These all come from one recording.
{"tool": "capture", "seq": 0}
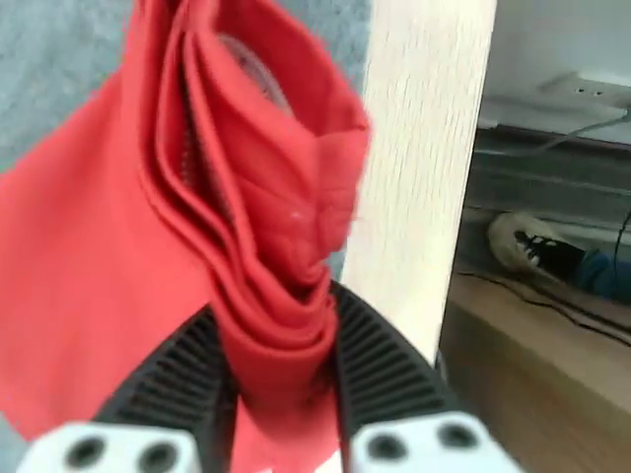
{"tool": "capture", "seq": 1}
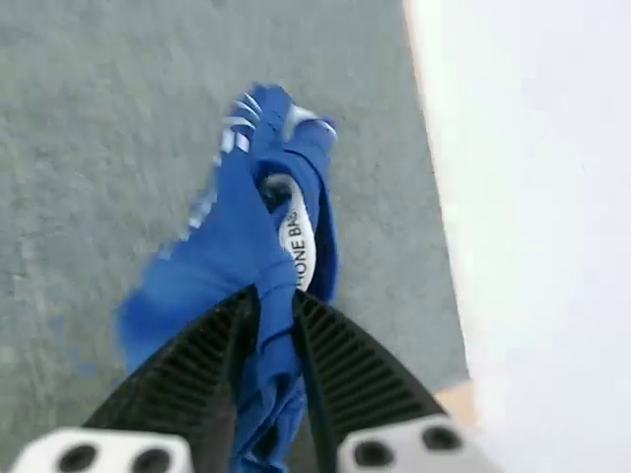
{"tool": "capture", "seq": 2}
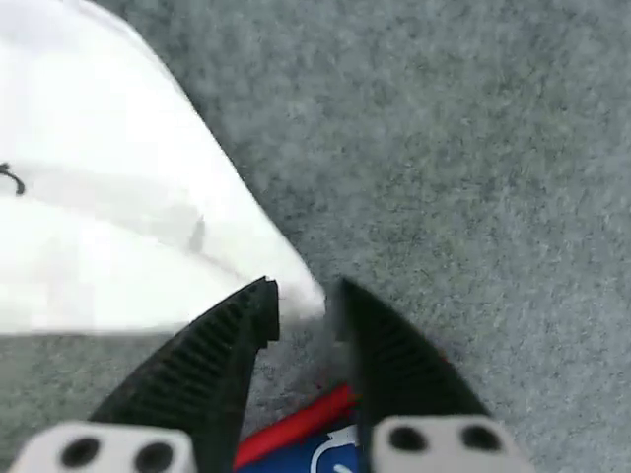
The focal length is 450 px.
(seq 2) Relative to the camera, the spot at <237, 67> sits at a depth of 16.3 cm.
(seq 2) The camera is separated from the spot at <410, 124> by 18.2 cm.
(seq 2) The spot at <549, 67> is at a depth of 18.8 cm.
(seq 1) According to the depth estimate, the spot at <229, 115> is 38.6 cm from the camera.
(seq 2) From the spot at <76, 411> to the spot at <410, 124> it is 17.7 cm.
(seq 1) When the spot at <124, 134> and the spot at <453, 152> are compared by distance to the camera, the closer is the spot at <124, 134>.
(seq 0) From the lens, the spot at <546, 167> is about 91.1 cm away.
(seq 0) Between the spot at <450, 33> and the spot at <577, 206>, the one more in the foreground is the spot at <450, 33>.
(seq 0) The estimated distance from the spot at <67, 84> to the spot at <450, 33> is 13.9 cm.
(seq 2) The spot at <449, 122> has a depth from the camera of 18.5 cm.
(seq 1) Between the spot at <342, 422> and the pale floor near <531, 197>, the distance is 45.8 cm.
